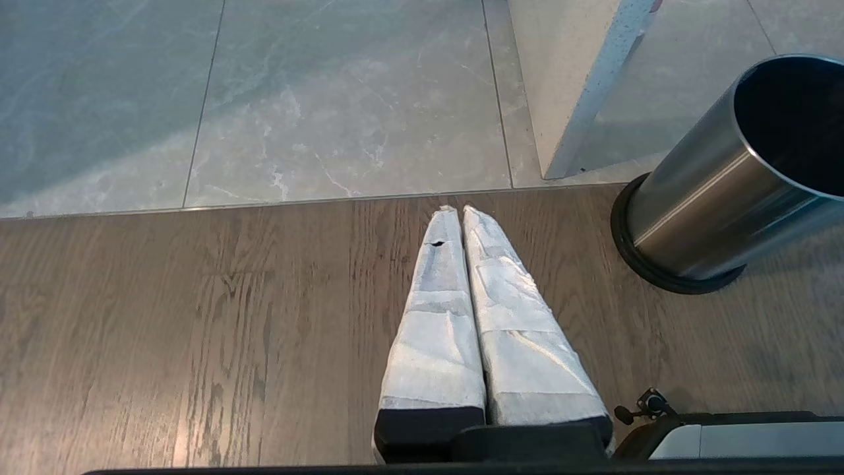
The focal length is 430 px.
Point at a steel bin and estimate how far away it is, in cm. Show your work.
Location: (712, 198)
Edges: (696, 123), (802, 232)
Size in the image = √((802 − 696)² + (232 − 123)²) = 152 px
True size ≈ 17.8 cm
Distance = focal length × true size ÷ size in the image = 430 × 17.8 ÷ 152 = 50.4 cm
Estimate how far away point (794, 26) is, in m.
0.949
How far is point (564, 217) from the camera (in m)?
0.769
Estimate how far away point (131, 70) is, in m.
0.927
